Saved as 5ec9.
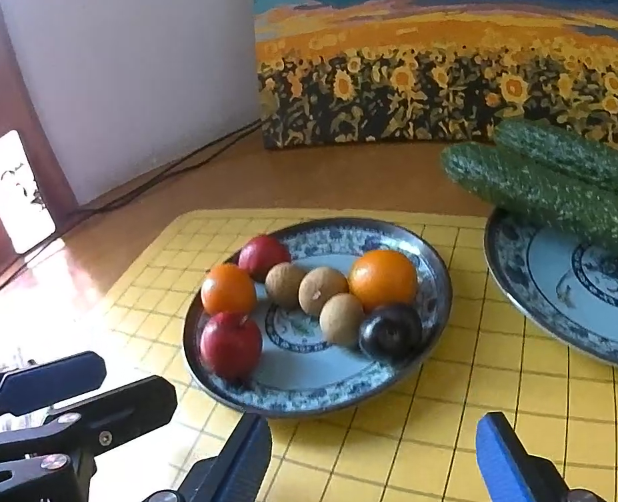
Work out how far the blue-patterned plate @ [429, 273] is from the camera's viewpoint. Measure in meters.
0.219

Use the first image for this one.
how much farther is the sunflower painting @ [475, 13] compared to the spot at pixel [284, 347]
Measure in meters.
0.122

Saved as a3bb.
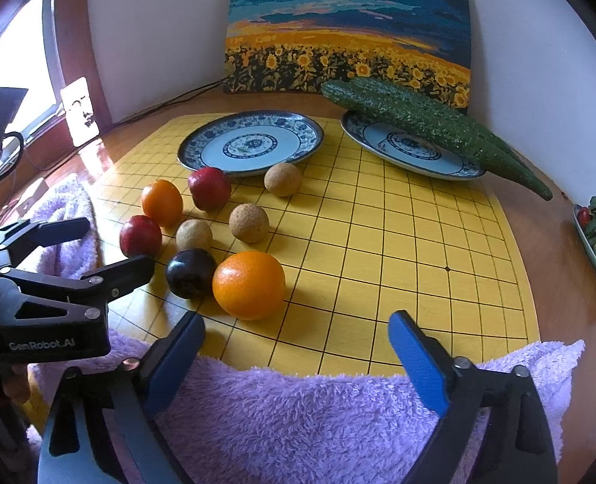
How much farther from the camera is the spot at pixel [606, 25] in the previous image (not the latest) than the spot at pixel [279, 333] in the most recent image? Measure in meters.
0.162

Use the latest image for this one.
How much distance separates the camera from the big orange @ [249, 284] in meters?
0.101

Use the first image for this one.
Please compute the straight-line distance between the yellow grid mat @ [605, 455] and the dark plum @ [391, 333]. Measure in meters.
0.109

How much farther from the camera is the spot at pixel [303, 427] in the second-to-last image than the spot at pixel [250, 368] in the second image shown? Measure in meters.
0.070

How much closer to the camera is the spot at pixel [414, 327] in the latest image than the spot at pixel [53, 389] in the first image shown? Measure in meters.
0.064

